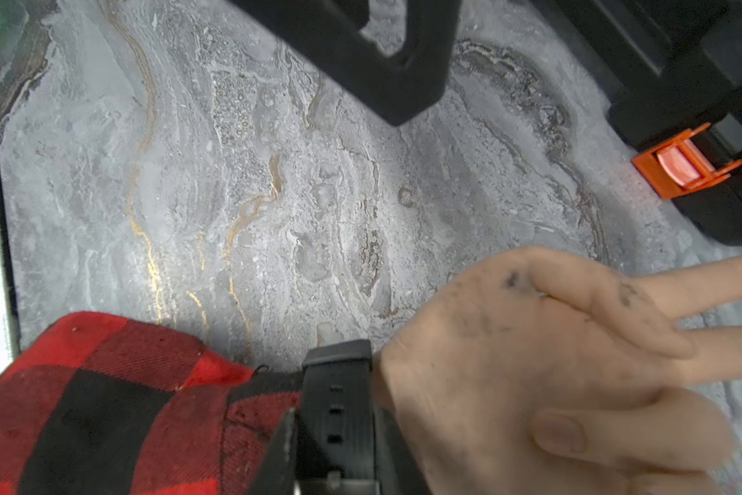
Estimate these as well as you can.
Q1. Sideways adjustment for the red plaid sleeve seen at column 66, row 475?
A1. Left 9 cm

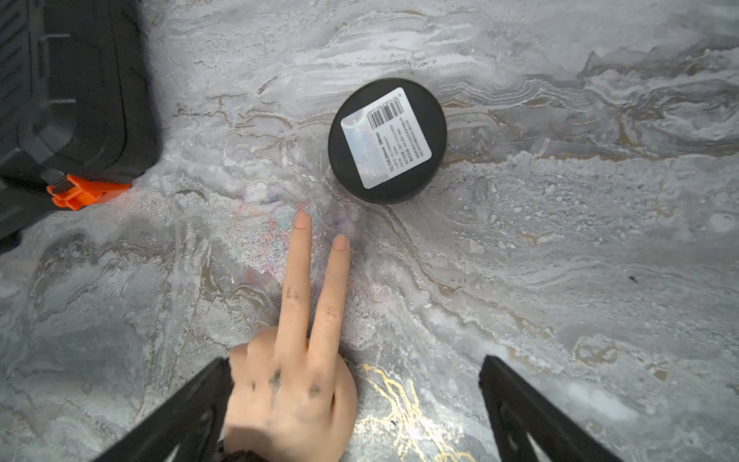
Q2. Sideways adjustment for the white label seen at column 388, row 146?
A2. Right 2 cm

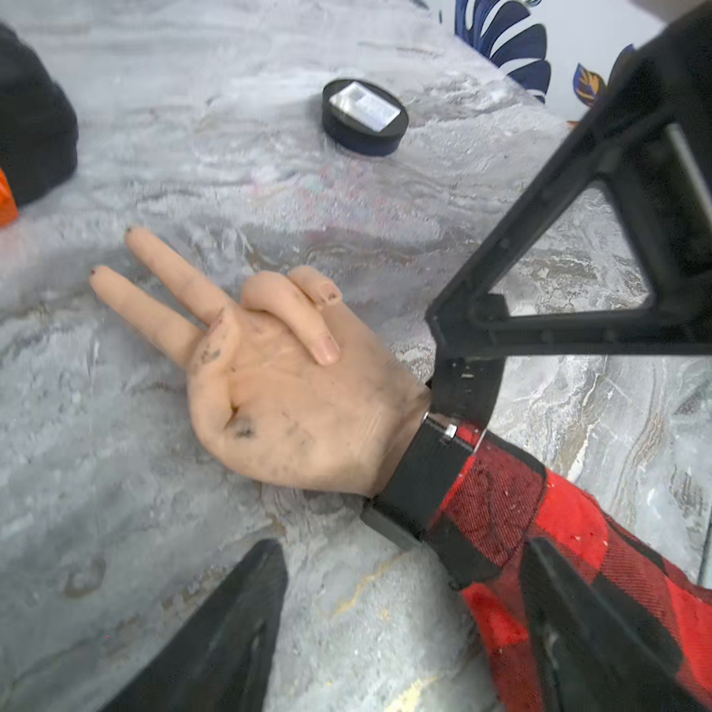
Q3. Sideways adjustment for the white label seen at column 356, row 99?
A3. Left 4 cm

